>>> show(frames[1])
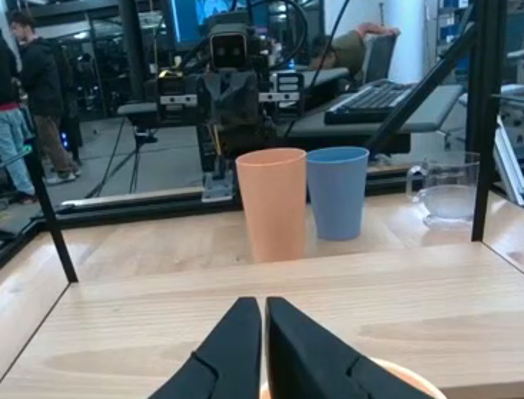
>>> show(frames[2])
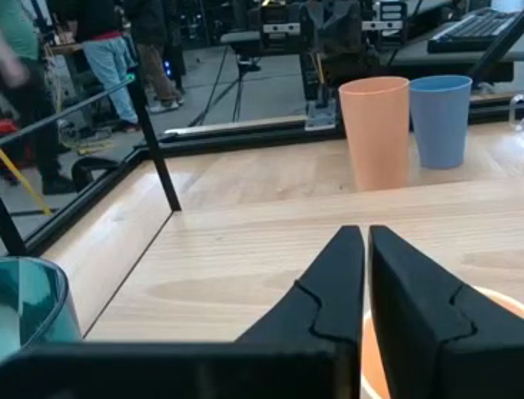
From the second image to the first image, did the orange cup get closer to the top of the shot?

No

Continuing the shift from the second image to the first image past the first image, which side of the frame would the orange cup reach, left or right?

Left

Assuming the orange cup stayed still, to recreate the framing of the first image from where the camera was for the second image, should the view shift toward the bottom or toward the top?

Toward the top

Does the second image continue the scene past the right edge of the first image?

No

